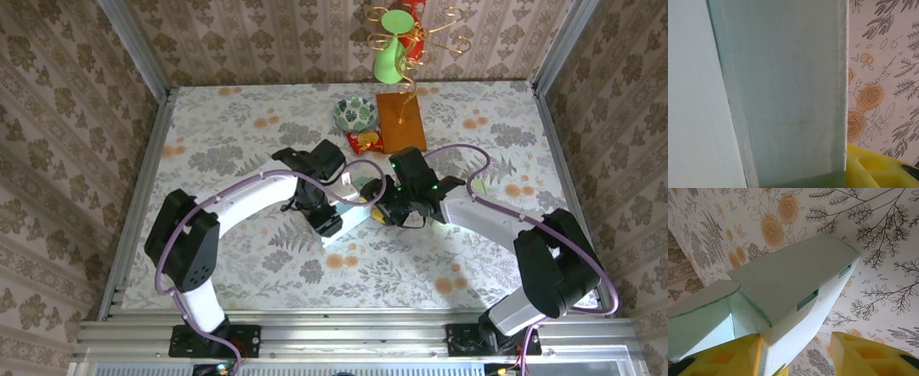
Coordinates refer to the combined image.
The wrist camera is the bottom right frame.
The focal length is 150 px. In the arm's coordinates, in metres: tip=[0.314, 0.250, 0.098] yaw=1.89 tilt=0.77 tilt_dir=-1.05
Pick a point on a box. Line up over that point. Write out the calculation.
Box: pixel (793, 278)
Spot straight below the gripper: (857, 282)
Offset right in the picture ~ -0.015 m
Offset up in the picture ~ 0.032 m
Picture right, in the arm's axes = (cos(yaw), sin(yaw)) = (cos(1.89), sin(1.89)) = (-0.314, 0.949)
Picture up, in the arm's axes = (-sin(yaw), cos(yaw)) = (-0.949, -0.314)
Move = offset right * picture right + offset up * picture up = -0.015 * (-0.314, 0.949) + 0.032 * (-0.949, -0.314) = (-0.026, -0.024) m
New position = tip + move = (0.314, 0.250) + (-0.026, -0.024) = (0.288, 0.226) m
Distance to move = sqrt((-0.026)**2 + (-0.024)**2) = 0.035 m
Lined up to begin with (within 0.02 m)? 0.035 >= 0.02, so no
